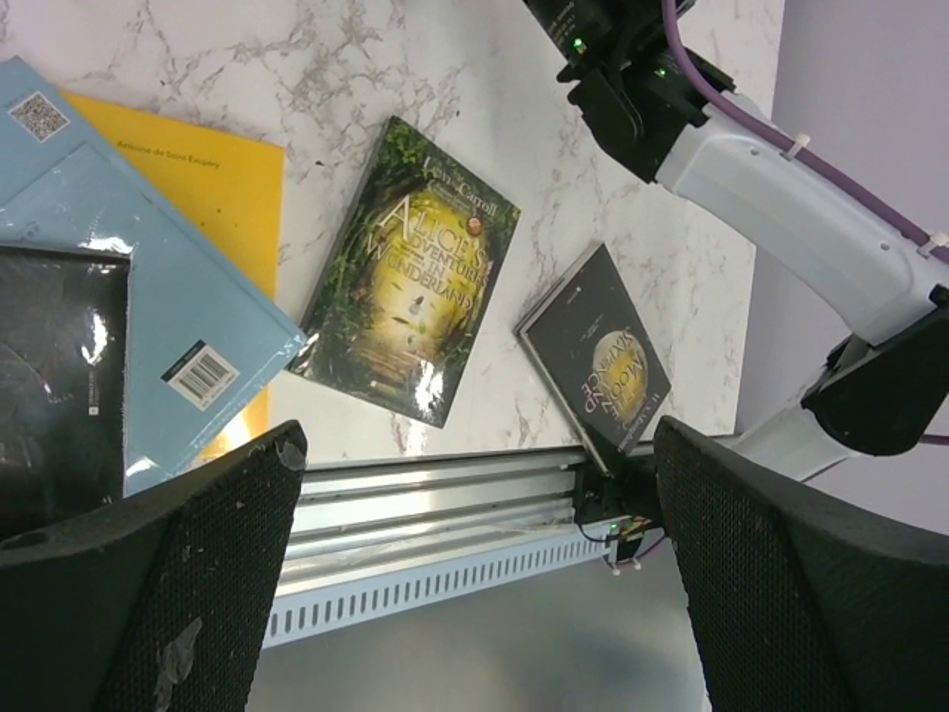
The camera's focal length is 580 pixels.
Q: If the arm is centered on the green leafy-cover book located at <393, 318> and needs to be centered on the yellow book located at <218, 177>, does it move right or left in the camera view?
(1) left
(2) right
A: 1
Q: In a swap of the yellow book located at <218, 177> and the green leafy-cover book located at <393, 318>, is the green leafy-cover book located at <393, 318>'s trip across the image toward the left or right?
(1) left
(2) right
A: 1
